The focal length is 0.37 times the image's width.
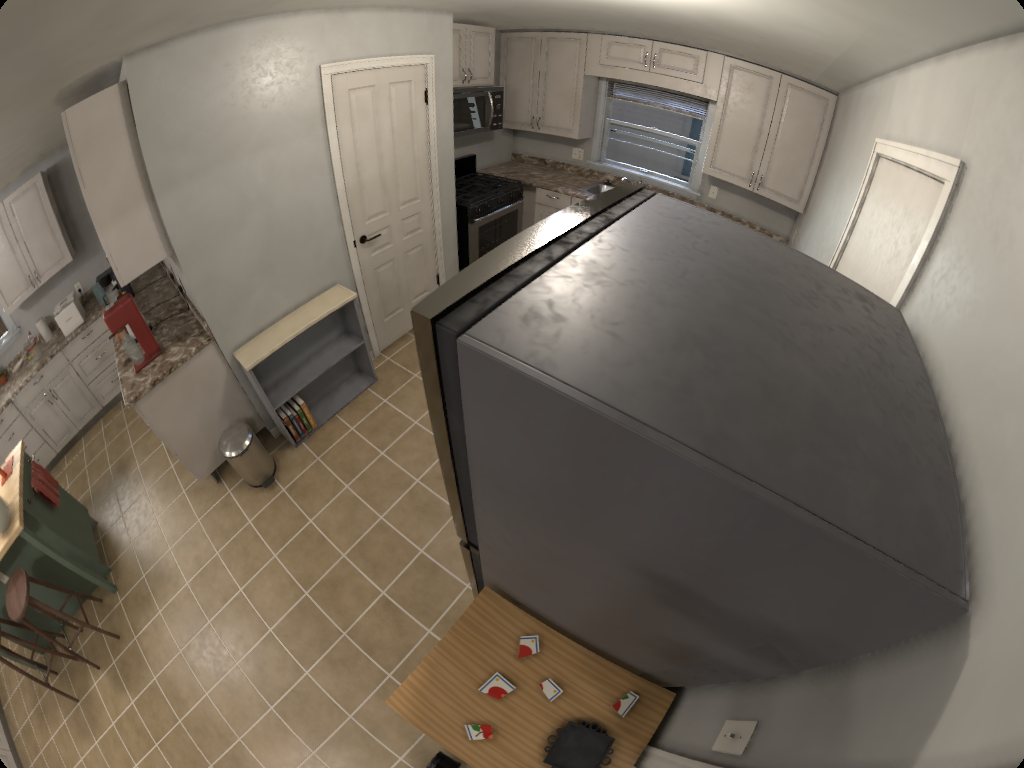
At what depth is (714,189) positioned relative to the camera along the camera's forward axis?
9.254ft

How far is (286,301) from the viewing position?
6.395ft

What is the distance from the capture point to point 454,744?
0.649 metres

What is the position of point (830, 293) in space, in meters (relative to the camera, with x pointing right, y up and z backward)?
(0.589, 0.167, -0.521)

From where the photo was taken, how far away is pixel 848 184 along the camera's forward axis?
46.00 inches

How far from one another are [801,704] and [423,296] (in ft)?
10.425

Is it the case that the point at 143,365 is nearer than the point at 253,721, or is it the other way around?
the point at 253,721

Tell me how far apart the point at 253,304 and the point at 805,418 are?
91.11 inches

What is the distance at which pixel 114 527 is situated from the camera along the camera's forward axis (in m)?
1.556

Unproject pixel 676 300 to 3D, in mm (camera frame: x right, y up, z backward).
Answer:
(207, 105, -445)

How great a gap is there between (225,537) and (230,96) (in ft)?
7.831

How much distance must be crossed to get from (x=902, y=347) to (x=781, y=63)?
8.410 ft

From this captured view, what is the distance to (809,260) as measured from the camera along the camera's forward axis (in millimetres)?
616

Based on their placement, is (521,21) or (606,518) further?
(521,21)

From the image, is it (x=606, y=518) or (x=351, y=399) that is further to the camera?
(x=351, y=399)

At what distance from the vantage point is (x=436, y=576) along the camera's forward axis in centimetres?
174.4

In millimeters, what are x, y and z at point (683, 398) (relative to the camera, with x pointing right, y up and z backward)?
(158, -13, -329)

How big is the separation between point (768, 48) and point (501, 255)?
7.945 feet

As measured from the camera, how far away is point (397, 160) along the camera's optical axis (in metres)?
2.120

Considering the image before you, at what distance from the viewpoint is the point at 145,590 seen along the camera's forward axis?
4.420 feet

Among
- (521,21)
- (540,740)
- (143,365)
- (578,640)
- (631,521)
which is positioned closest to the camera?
(631,521)

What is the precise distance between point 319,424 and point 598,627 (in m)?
2.225

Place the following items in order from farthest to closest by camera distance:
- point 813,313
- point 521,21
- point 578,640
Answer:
point 521,21 > point 578,640 > point 813,313
